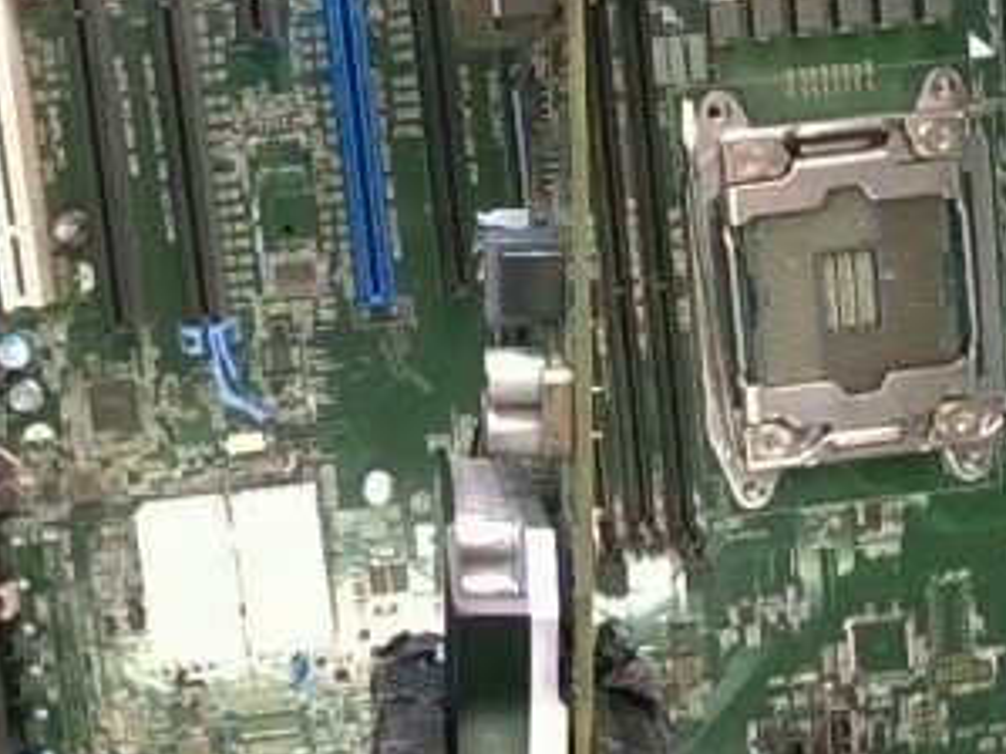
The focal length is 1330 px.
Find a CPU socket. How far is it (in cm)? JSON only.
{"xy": [842, 237], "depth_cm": 33.1}
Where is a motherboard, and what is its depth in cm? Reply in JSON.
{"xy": [200, 153], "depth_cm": 32.5}
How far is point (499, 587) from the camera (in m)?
0.134
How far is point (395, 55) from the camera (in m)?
0.325
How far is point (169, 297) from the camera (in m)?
0.329
